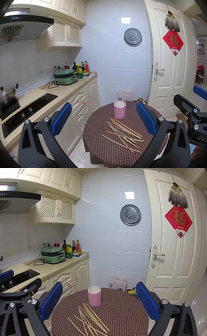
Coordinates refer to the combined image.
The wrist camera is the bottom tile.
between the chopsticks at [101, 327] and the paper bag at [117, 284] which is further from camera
The paper bag.
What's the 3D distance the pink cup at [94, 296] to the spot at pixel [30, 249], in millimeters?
Around 1127 millimeters.
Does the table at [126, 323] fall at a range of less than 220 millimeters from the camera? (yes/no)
No.
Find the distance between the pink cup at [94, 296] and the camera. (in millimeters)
Around 478 millimeters.
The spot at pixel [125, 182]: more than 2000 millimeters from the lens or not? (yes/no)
No.
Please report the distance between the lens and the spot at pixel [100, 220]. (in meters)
Around 1.285 meters.
